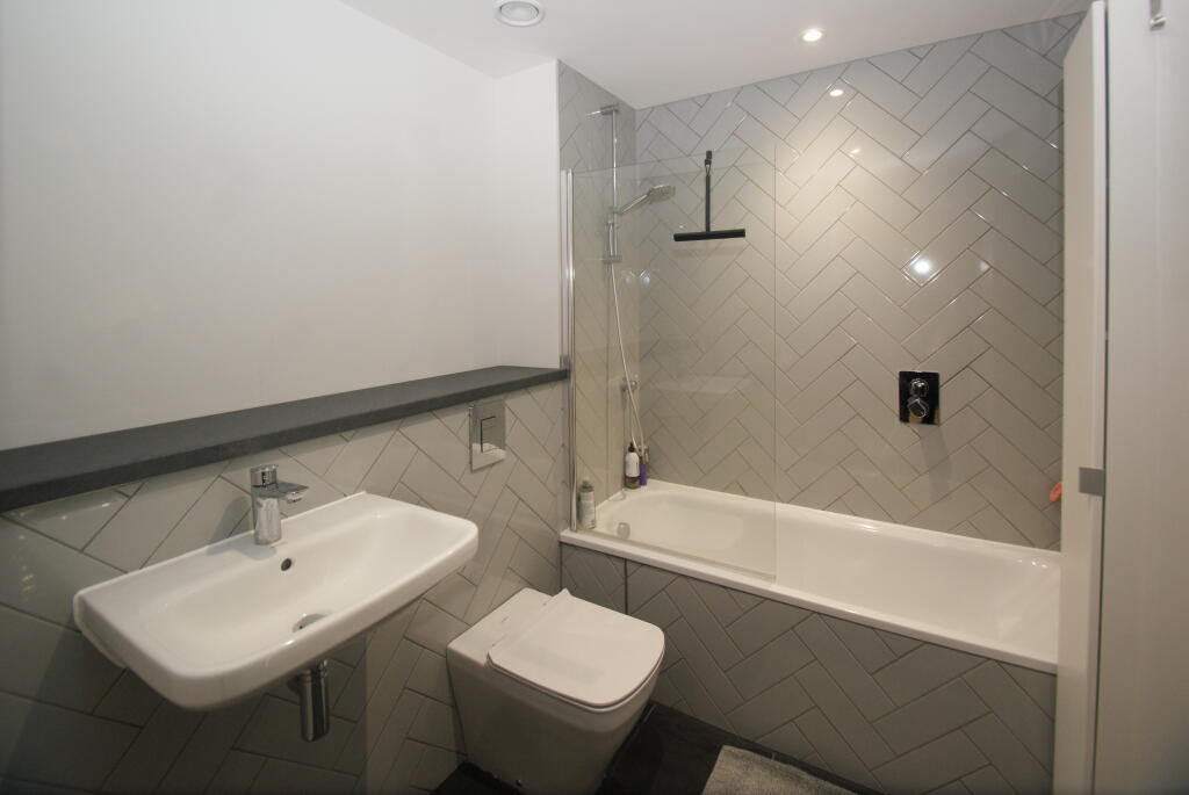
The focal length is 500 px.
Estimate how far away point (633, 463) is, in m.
2.310
